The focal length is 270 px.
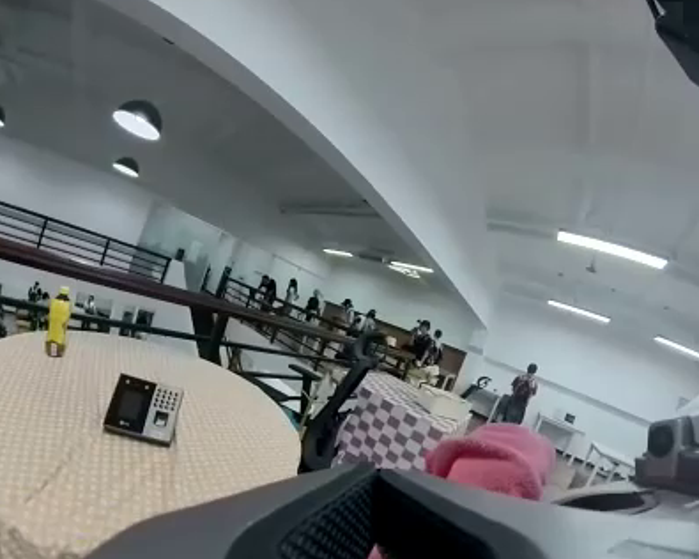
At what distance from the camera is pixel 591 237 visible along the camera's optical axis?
222.4 cm

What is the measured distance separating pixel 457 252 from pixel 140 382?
3.67 m

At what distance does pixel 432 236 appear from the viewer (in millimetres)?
2913

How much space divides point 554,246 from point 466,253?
1739 millimetres

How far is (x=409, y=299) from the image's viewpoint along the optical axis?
7.12 meters

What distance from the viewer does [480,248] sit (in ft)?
14.09

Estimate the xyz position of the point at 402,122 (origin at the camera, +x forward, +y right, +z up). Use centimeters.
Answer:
(225.9, 43.5, 139.2)

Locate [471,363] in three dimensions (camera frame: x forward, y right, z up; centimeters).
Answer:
(578.7, 294.2, -194.4)

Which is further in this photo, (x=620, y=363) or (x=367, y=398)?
(x=620, y=363)

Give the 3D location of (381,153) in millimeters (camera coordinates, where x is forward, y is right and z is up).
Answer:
(2103, 237, 1013)

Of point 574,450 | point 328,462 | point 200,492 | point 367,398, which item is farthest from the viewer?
point 574,450

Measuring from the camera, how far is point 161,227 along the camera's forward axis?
5.64 metres

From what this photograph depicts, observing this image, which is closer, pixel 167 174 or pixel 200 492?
pixel 200 492

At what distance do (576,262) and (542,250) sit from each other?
0.69 m

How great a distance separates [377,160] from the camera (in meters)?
2.08

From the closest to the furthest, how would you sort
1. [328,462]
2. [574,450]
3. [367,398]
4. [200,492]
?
[200,492], [328,462], [367,398], [574,450]

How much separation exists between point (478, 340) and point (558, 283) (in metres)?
2.25

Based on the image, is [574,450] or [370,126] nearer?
[370,126]

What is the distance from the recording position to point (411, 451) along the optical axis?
125.5 centimetres

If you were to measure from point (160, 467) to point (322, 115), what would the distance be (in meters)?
1.91

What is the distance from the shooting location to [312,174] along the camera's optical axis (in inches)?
200.07

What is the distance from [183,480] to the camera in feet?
1.21

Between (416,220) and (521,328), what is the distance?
16.019 feet
